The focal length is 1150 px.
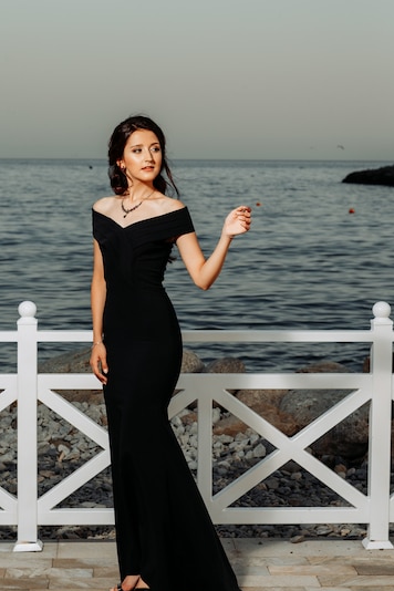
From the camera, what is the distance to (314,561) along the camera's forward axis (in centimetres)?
494

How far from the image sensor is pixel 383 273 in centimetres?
3198

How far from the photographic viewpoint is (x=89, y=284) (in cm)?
2805

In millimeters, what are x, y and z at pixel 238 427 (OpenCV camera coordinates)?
(339, 1082, 9407)

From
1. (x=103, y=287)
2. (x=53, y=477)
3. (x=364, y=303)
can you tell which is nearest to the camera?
(x=103, y=287)

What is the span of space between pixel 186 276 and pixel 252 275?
311 centimetres

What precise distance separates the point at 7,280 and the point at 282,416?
803 inches

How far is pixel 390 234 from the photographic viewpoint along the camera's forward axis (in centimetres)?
4466

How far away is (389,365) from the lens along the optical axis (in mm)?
5073

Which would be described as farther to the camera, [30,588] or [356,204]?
[356,204]

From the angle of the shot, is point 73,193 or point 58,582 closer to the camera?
point 58,582

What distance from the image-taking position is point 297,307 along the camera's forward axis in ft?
81.3

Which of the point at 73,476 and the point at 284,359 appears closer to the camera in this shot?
the point at 73,476

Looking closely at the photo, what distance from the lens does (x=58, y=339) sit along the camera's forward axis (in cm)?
500

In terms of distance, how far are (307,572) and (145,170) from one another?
1827 millimetres

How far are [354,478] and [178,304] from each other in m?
15.7

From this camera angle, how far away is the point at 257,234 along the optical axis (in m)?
41.1

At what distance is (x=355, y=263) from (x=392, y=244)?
24.3 feet

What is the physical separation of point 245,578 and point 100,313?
1266mm

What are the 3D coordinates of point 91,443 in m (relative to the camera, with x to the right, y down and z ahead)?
(-0.84, 1.18, 9.14)

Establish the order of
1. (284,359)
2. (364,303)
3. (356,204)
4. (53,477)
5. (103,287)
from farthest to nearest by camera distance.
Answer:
(356,204) > (364,303) > (284,359) > (53,477) > (103,287)

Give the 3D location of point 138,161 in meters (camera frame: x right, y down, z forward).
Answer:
(-0.22, -0.50, 4.28)

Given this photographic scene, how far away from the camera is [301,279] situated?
96.2ft
